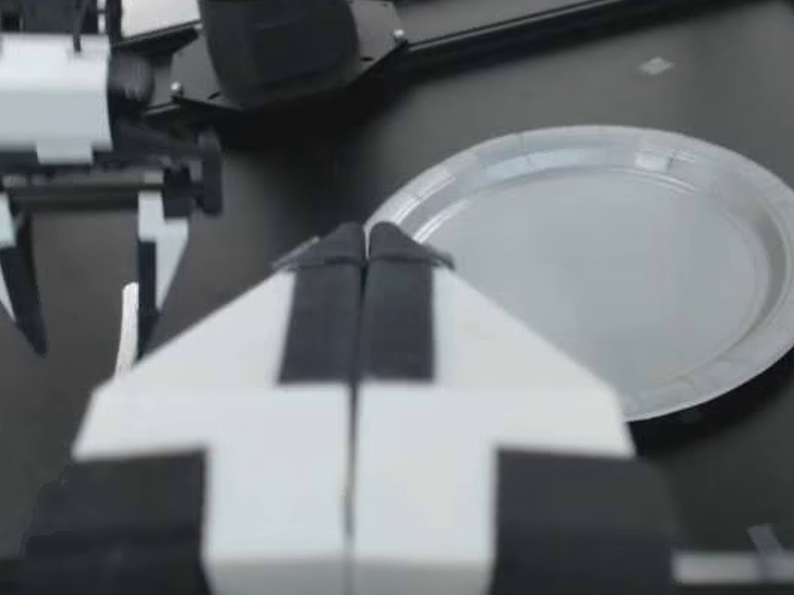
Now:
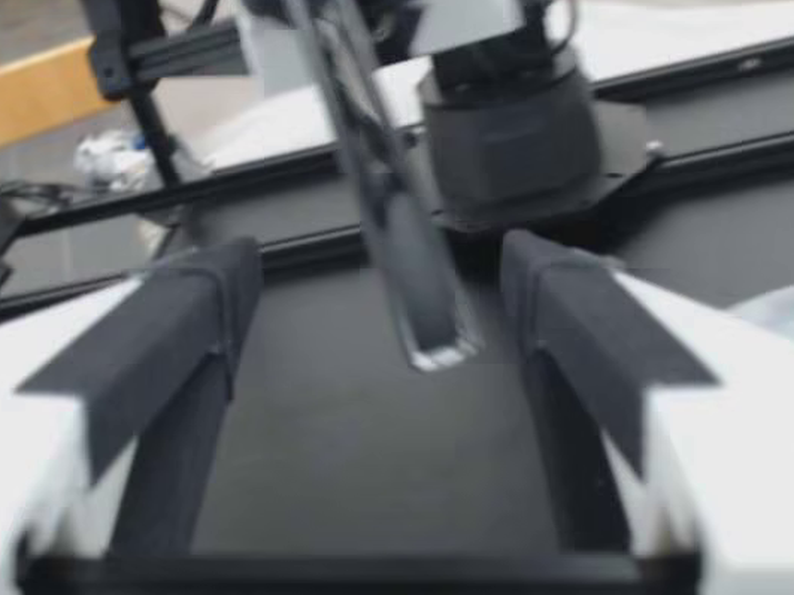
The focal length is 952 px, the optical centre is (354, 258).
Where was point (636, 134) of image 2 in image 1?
[386, 25]
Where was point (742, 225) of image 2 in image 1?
[468, 97]
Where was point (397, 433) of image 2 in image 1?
[186, 273]
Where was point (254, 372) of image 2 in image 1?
[55, 238]
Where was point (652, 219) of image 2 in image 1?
[398, 95]
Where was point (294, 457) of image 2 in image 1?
[97, 300]
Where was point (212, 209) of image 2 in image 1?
hidden
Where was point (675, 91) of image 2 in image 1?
out of view
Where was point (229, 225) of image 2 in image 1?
hidden
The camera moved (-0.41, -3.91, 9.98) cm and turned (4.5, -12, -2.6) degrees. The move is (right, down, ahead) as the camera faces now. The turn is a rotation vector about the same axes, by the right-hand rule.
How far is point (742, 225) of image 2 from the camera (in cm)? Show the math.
In image 1: (468, 97)
Lens distortion: small
With the camera's turn undone = (468, 97) rotated by (-4.5, 12, 2.6) degrees = (682, 177)
Shift in x = 682 − 742 = -60 px
Pixels from centre = 682 − 354 = 328 px
Depth = (focal length × move right − pixels from centre × move ahead) / shift = (952 × (-0.41) − 328 × 9.98) / (-60) = (-390.32 − 3273.44) / (-60) = -3663.76 / (-60) = 61.1 cm
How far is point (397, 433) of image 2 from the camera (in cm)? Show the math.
In image 1: (186, 273)
Lens distortion: small
With the camera's turn undone = (186, 273) rotated by (-4.5, 12, 2.6) degrees = (385, 344)
Shift in y = 344 − 433 = -89 px
Pixels from centre = 344 − 258 = 86 px
Depth = (focal length × move down − pixels from centre × move ahead) / shift = (952 × (-3.91) − 86 × 9.98) / (-89) = (-3722.32 − 858.28) / (-89) = -4580.6 / (-89) = 51.5 cm
